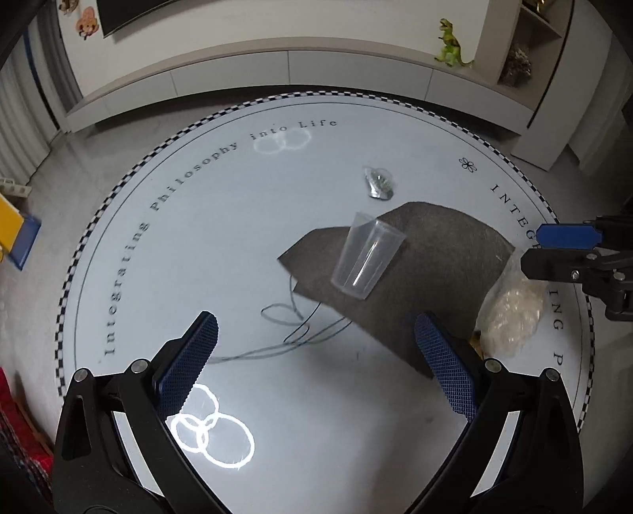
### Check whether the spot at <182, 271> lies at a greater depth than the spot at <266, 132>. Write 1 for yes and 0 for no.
0

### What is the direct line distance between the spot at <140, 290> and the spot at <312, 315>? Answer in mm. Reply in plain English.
About 174 mm.

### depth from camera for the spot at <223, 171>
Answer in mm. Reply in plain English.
Roughly 274 mm from the viewpoint.

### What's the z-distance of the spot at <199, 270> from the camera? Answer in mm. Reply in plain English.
About 210 mm from the camera.

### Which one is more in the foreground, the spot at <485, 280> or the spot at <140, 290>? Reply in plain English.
The nearer one is the spot at <485, 280>.

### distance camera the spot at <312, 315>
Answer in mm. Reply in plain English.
Depth: 193 mm.

